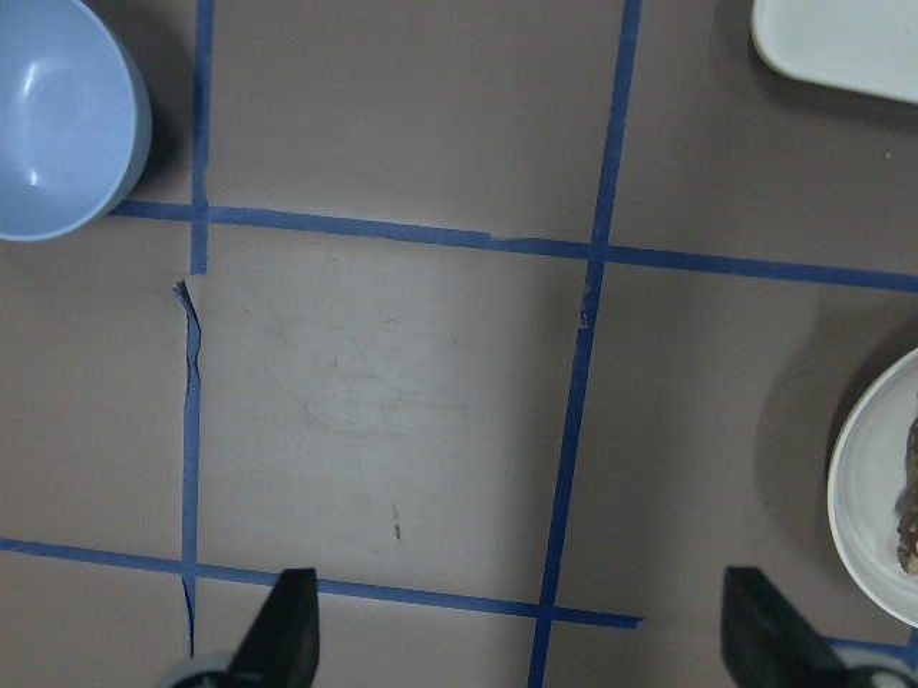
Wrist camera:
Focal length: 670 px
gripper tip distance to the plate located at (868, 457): 336 millimetres.
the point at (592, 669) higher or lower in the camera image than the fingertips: Lower.
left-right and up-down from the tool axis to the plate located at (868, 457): Right 231 millimetres, then down 37 millimetres.
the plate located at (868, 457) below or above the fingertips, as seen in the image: Above.
